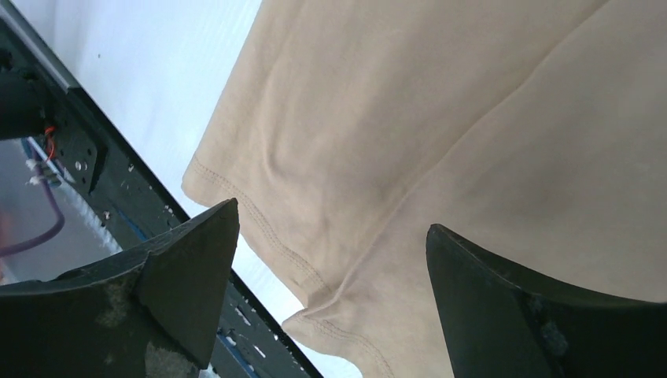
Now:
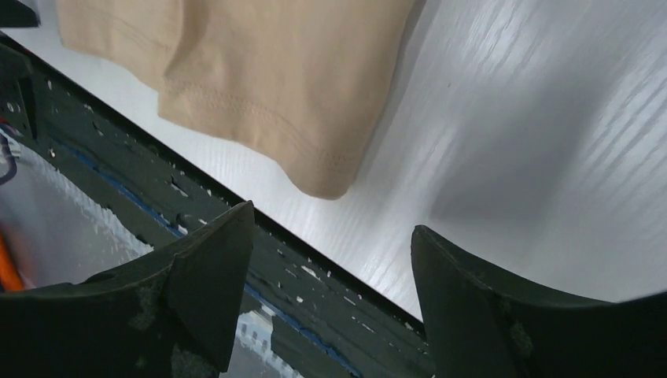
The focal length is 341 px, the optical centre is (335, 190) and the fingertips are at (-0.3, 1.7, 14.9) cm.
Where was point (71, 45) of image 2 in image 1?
[193, 195]
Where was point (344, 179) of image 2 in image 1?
out of view
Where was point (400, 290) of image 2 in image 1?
out of view
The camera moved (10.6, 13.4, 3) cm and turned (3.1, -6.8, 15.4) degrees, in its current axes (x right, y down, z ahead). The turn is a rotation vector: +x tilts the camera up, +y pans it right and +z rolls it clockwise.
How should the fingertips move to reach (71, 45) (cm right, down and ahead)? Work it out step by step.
In image 1: (193, 195)
Lens distortion: small
With the camera's turn undone = (193, 195) rotated by (-3.1, 6.8, -15.4) degrees = (246, 244)
Parallax in y = 244 − 45 = 199 px
Pixels from centre = 244 − 190 = 54 px
Depth = (focal length × move down − pixels from centre × move ahead) / parallax = (341 × 13.4 − 54 × 3) / 199 = (4569.4 − 162) / 199 = 4407.4 / 199 = 22.1 cm
Right of the camera ≈ -17.3 cm
Down from the camera ≈ -9.6 cm
Offset = (right, down, depth) − fingertips = (-17.3, -9.6, 22.1) − (-0.3, 1.7, 14.9) = (-17.0, -11.3, 7.2) cm
If I closed now, would that point be between the fingertips? no
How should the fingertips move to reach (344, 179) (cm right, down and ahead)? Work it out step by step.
In image 1: out of view, so can't triangulate
Depth by eye ≈ 15.9 cm
Right of the camera = (x − centre x) × depth / focal length = (344 − 335) × 15.9 / 341 = 0.4 cm
Down from the camera = (y − centre y) × depth / focal length = (179 − 190) × 15.9 / 341 = -0.5 cm
Offset = (right, down, depth) − fingertips = (0.4, -0.5, 15.9) − (-0.3, 1.7, 14.9) = (0.7, -2.2, 1.0) cm
If I closed now, would that point be between the fingertips? no
